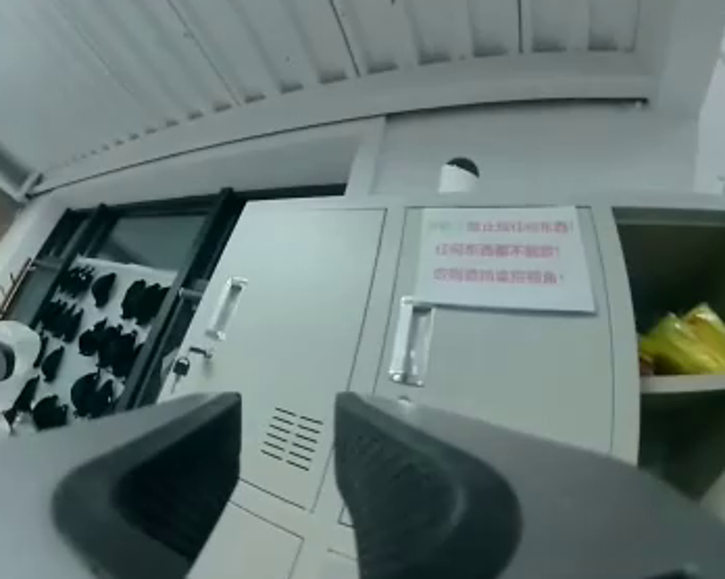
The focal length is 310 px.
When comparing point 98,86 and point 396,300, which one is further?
point 98,86

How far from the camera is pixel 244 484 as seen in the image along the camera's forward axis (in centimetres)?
34.8

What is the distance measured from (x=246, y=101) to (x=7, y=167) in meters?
3.96

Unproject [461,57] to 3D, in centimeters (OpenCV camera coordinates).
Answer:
(47.5, -96.2, 114.7)

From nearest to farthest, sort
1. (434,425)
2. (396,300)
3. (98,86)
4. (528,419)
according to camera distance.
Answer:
(434,425) < (528,419) < (396,300) < (98,86)

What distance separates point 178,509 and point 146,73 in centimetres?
215.5

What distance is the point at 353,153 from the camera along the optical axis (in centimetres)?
137.1

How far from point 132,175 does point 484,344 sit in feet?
8.13

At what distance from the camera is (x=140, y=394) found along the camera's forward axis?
4.123 ft

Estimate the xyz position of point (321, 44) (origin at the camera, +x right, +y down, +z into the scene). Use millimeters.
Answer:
(-133, -1090, 1152)

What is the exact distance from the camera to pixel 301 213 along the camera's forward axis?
53.0cm

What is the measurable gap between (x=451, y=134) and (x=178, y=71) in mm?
1497

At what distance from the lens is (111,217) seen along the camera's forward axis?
2.31 metres

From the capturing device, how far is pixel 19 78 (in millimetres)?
1194

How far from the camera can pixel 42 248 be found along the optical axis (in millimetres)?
2355

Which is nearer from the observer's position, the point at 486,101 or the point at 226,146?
the point at 486,101

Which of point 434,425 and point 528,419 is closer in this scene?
point 434,425

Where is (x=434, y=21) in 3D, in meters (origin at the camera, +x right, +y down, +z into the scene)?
(0.350, -1.047, 1.020)

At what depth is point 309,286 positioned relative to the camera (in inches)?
18.05

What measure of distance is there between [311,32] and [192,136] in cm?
99.5

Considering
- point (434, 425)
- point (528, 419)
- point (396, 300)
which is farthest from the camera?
point (396, 300)

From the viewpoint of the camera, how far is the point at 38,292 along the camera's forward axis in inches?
78.16

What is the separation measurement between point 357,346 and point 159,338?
137.8cm
